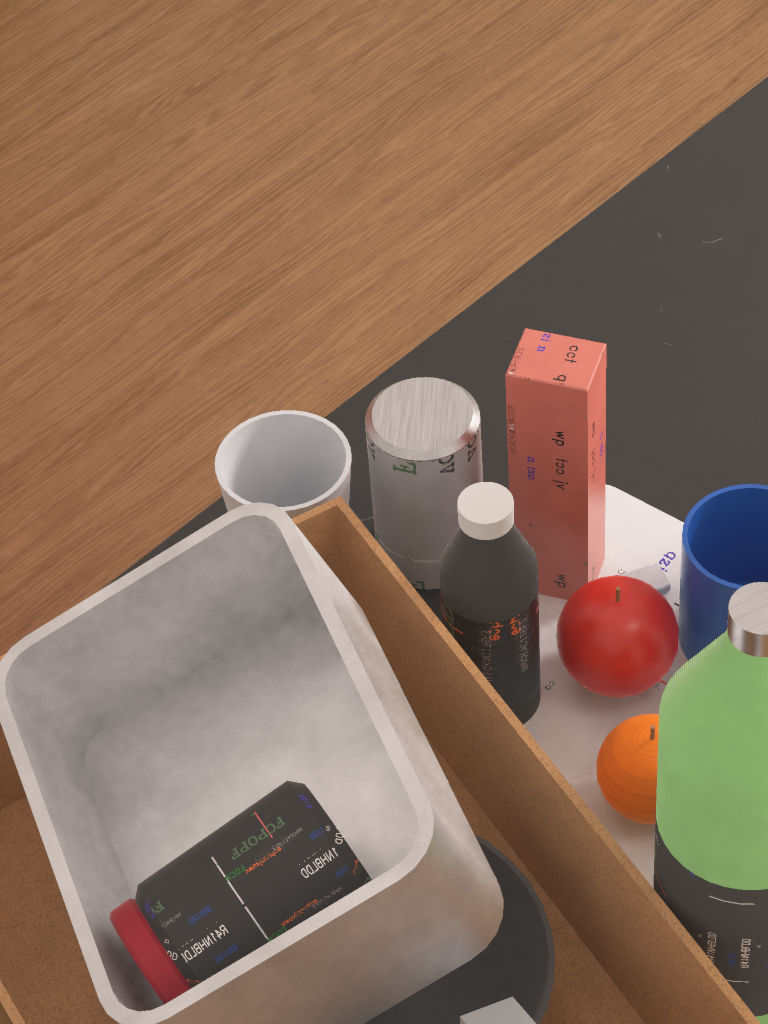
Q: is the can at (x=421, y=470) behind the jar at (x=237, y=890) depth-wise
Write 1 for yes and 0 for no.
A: 1
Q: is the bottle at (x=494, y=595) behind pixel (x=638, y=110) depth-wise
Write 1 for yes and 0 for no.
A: 0
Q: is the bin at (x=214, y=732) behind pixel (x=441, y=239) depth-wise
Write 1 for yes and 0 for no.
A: 0
